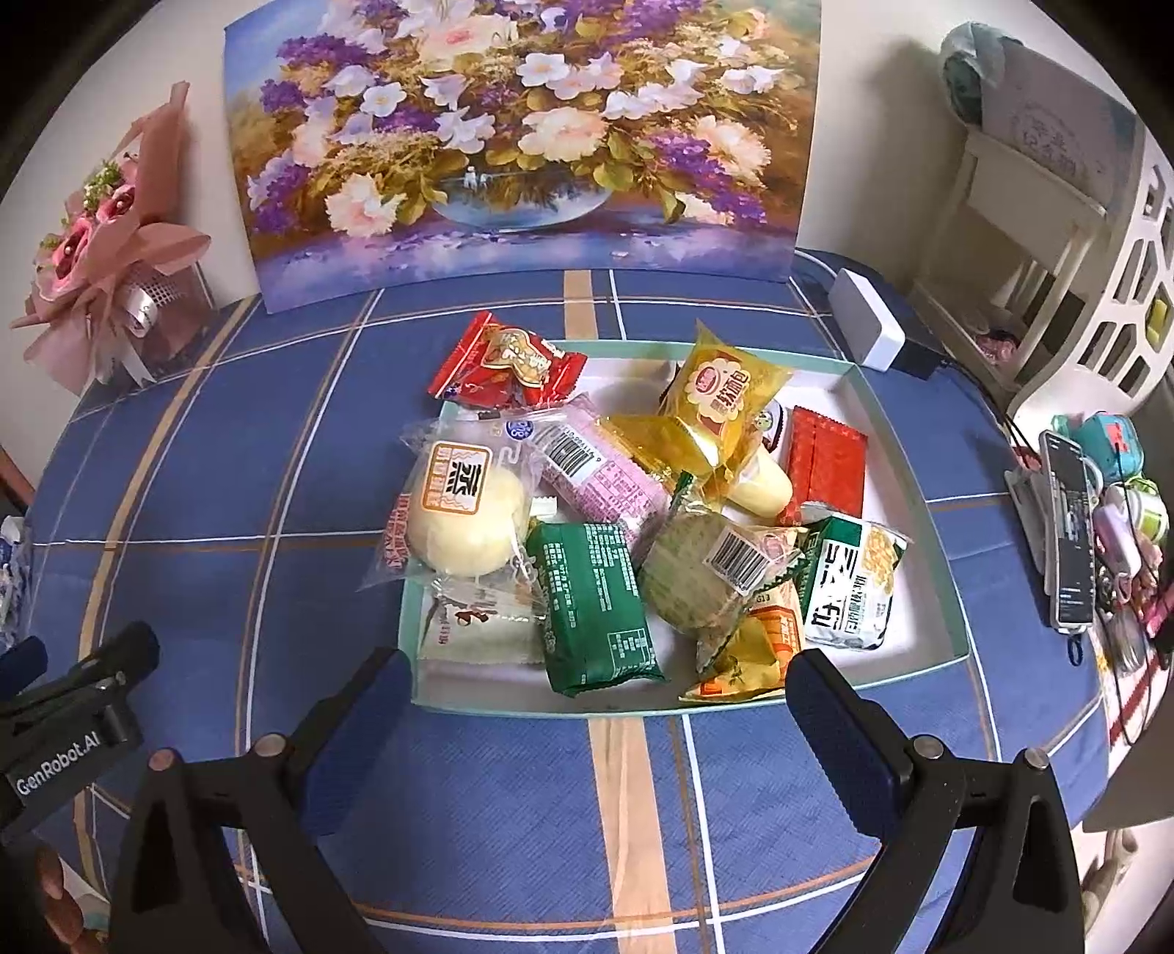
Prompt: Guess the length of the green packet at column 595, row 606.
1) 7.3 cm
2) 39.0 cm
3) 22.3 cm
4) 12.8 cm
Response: 1) 7.3 cm

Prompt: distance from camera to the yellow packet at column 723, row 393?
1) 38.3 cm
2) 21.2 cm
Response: 2) 21.2 cm

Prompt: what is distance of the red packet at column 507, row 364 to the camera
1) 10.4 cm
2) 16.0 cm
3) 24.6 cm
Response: 3) 24.6 cm

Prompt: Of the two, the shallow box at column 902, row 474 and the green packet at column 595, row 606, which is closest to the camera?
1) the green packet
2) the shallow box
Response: 1) the green packet

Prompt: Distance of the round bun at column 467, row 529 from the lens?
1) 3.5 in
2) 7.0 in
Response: 2) 7.0 in

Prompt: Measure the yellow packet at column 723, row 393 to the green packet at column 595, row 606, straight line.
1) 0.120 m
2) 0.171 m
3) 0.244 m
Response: 1) 0.120 m

